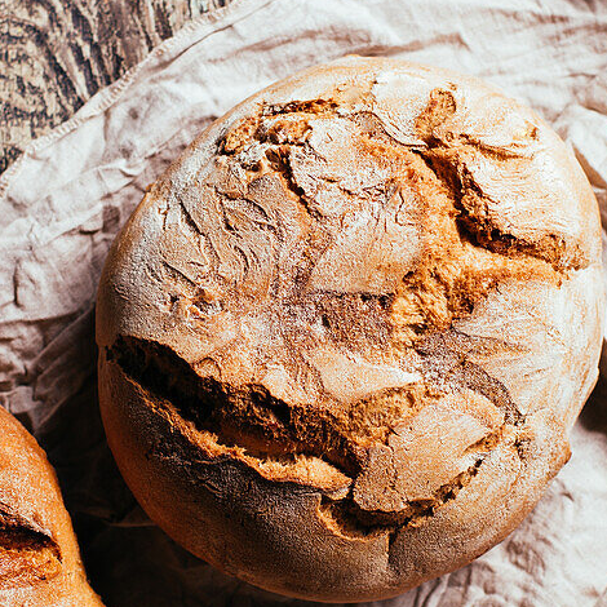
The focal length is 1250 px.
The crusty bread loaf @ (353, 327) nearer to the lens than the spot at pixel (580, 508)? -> Yep
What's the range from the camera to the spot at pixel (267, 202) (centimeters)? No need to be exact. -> 49 cm
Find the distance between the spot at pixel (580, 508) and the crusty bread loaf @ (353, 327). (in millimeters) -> 174 mm
